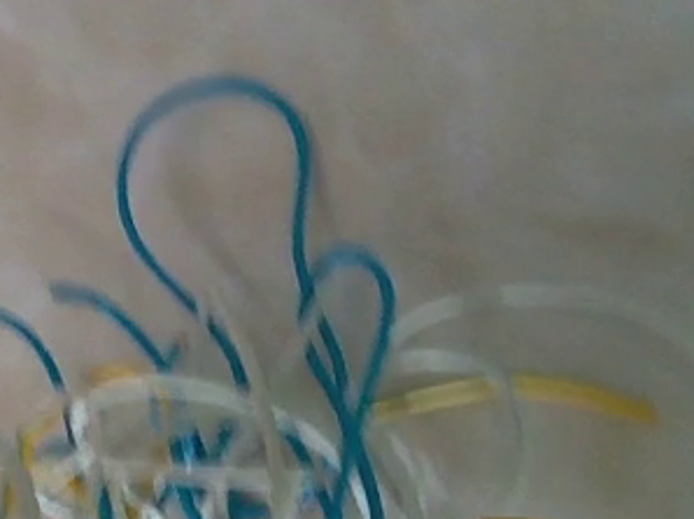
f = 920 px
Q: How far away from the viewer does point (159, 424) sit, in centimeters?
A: 16.0
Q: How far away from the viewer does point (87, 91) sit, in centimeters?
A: 16.6
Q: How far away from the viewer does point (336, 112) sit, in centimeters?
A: 15.4
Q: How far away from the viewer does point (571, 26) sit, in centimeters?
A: 14.5
